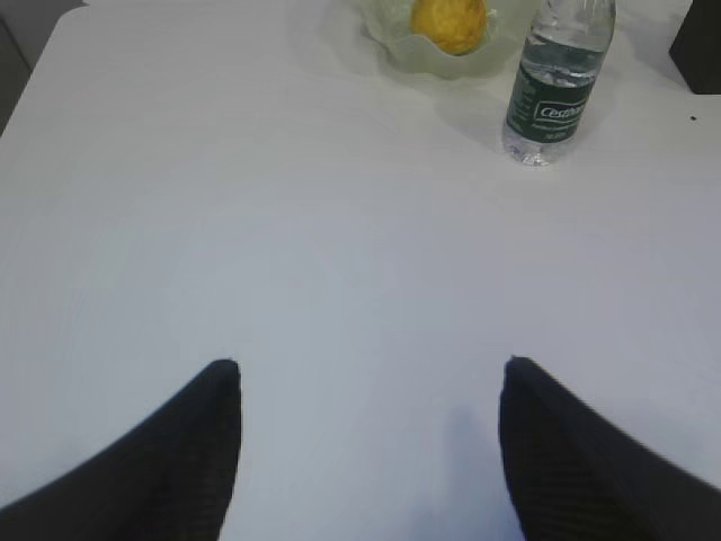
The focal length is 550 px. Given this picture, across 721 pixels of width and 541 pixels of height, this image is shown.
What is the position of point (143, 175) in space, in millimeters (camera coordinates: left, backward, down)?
(163, -418, -58)

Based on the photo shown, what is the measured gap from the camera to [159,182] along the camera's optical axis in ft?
1.36

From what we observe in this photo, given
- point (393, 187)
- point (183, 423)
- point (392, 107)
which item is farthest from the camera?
point (392, 107)

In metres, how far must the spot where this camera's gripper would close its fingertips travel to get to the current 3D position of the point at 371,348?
0.22

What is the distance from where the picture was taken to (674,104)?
48.5 centimetres

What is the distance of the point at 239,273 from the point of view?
36.9 centimetres

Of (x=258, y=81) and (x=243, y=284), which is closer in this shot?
(x=243, y=284)

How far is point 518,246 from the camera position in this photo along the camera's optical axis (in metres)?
0.39

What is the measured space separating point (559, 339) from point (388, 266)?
0.12 meters

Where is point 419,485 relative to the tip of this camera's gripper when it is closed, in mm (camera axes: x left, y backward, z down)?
(-29, -174, 91)

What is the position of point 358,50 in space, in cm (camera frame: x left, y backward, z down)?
(0.1, -51.6, -18.7)

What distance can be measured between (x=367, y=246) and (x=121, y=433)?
0.19m

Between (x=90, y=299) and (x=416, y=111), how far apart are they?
0.29 meters

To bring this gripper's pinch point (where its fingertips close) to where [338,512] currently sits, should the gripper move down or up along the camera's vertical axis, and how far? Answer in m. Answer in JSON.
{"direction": "down", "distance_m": 0.101}

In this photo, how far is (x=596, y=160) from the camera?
442mm

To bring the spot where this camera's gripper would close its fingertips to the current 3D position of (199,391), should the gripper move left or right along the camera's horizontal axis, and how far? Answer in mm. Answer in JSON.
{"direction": "left", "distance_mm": 31}

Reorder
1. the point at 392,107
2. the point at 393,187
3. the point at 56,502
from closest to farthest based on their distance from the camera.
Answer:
the point at 56,502
the point at 393,187
the point at 392,107

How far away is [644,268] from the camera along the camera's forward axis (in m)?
0.38

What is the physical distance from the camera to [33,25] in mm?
801

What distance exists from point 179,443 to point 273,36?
19.73 inches

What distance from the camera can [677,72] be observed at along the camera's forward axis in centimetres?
51.2

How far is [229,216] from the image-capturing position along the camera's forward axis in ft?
1.30

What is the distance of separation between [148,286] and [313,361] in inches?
4.74

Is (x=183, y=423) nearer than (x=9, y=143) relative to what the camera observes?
Yes

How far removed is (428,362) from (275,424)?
0.318 ft

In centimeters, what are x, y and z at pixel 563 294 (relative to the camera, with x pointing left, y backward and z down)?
(-13.4, -36.7, 2.8)

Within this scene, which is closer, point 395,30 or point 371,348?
point 371,348
